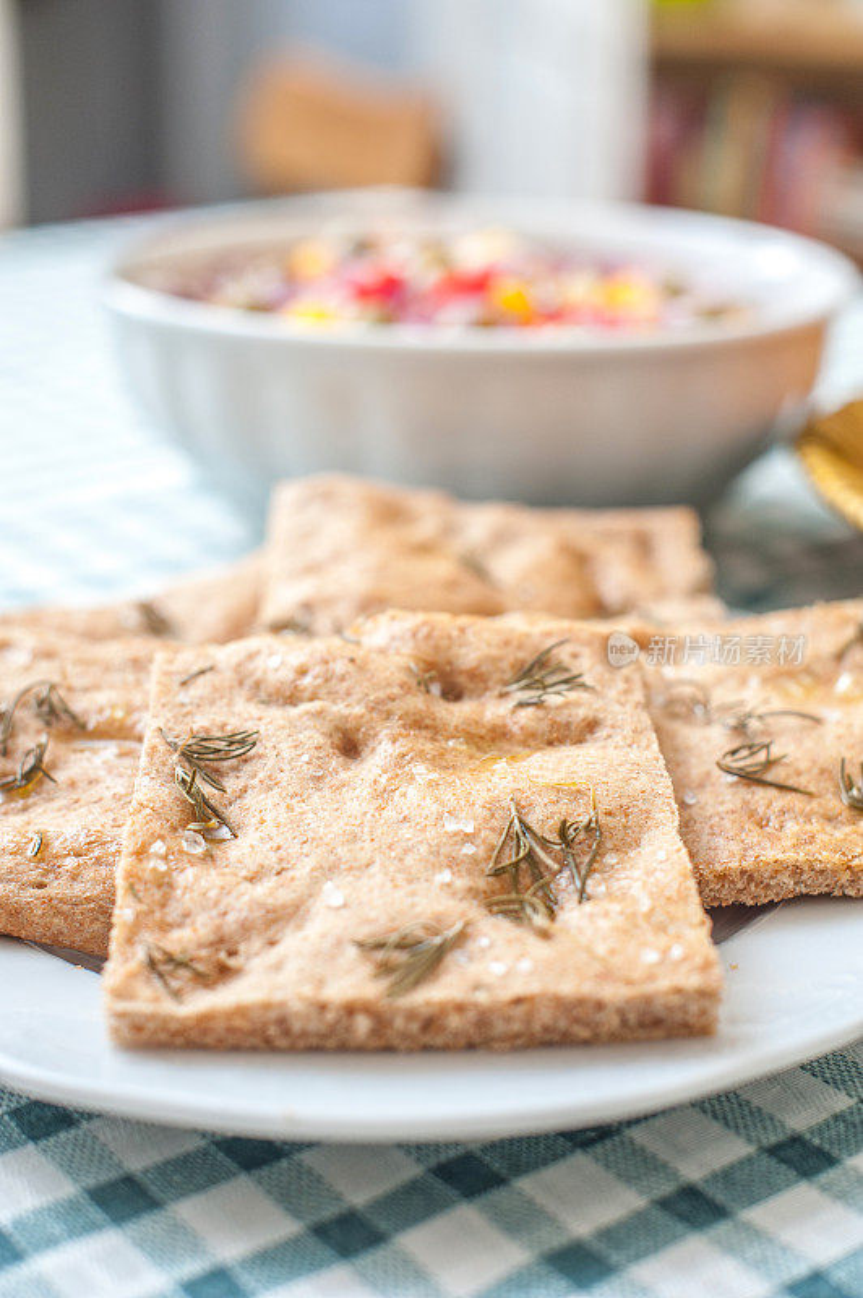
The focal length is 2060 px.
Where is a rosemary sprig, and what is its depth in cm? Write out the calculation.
Pixel: (542, 867)
Opposite edges: (498, 914), (596, 802)
Size in the image = sqrt((596 - 498)^2 + (914 - 802)^2) = 149 px
Actual size ≈ 2.5 cm
Distance from the camera = focal length * actual size / size in the image = 2060 * 2.5 / 149 = 34.6 cm
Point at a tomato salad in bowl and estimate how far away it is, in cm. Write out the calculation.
Pixel: (446, 281)
Opposite edges: (164, 281), (743, 305)
Size in the image = sqrt((743 - 164)^2 + (305 - 281)^2) = 579 px
Actual size ≈ 16.8 cm
Distance from the camera = focal length * actual size / size in the image = 2060 * 16.8 / 579 = 59.8 cm
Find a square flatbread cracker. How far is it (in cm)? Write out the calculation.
Pixel: (407, 854)
Opposite edges: (125, 854), (685, 854)
Size in the image = 685 - 125 = 560 px
Actual size ≈ 9.3 cm
Distance from the camera = focal length * actual size / size in the image = 2060 * 9.3 / 560 = 34.2 cm
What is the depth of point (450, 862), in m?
0.343
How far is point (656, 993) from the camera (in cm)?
31.9
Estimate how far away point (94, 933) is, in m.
0.347
